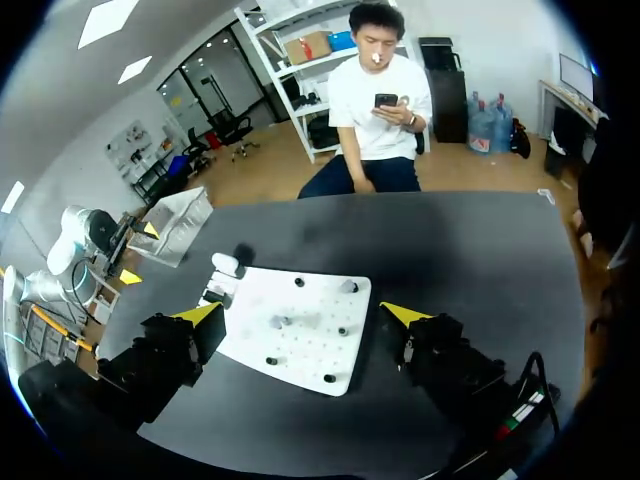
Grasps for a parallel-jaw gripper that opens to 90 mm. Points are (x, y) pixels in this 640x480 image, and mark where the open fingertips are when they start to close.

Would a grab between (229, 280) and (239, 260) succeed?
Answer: Yes

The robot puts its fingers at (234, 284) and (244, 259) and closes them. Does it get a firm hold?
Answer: Yes

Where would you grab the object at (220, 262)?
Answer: [[216, 270], [247, 265]]

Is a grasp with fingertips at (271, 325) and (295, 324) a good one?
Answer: Yes

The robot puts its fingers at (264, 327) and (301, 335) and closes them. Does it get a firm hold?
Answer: Yes

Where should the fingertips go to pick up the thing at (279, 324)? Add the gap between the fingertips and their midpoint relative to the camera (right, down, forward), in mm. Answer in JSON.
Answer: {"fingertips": [[277, 347], [285, 302]], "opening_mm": 67, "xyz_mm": [-36, 123, 265]}

